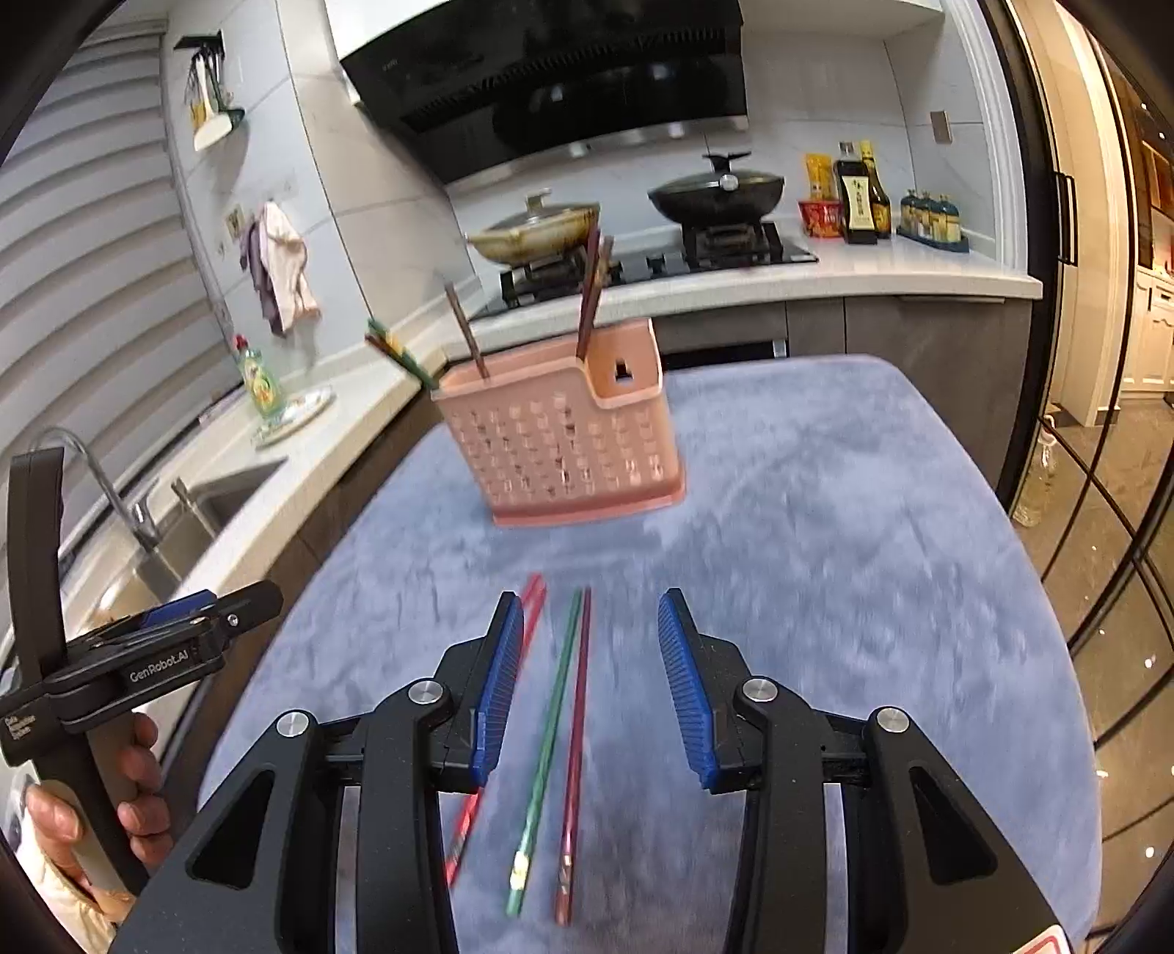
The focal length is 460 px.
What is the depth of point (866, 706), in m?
0.199
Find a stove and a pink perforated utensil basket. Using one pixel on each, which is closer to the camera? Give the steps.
Stove: at (727, 246), depth: about 89.1 cm
Pink perforated utensil basket: at (560, 439), depth: about 35.8 cm
Depths: 35.8 < 89.1
Closer to the camera: pink perforated utensil basket
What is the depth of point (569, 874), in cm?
17.3
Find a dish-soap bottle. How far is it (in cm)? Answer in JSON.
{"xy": [263, 385], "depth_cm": 85.7}
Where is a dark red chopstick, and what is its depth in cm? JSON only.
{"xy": [577, 770], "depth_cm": 22.6}
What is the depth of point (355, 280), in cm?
78.8
